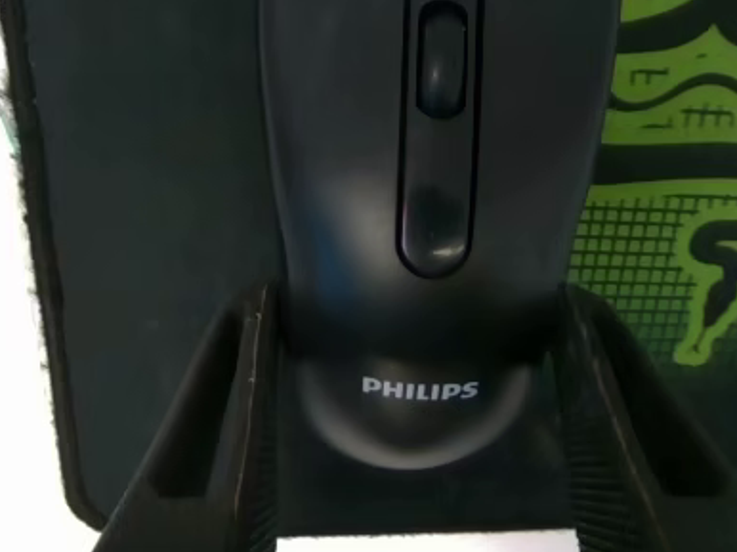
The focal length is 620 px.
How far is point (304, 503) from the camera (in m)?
0.165
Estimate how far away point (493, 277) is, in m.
0.102
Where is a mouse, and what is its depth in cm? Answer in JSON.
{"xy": [438, 81], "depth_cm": 8.8}
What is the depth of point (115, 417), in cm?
15.0
